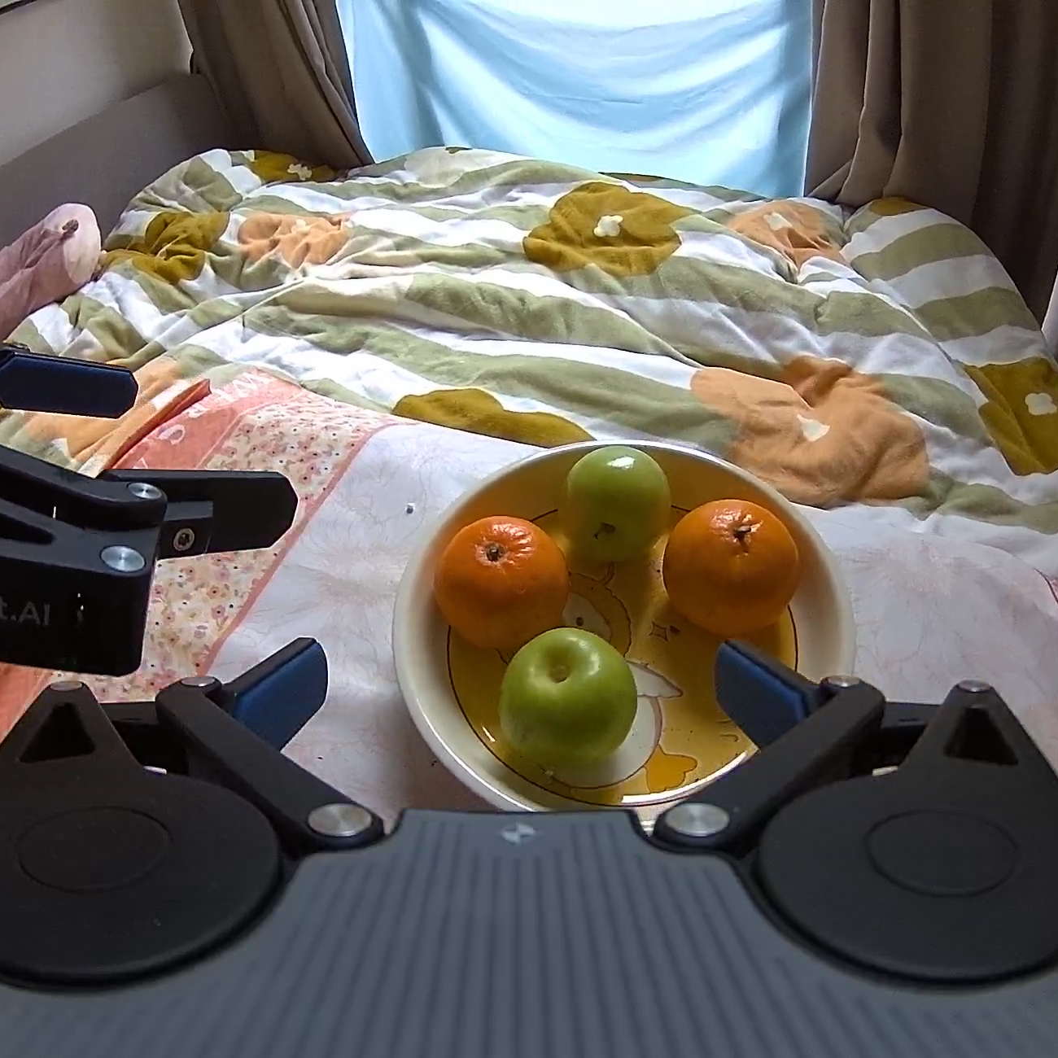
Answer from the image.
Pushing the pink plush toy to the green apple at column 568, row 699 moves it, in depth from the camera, closer
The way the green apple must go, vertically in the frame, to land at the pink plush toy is up.
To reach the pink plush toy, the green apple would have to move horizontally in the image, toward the left.
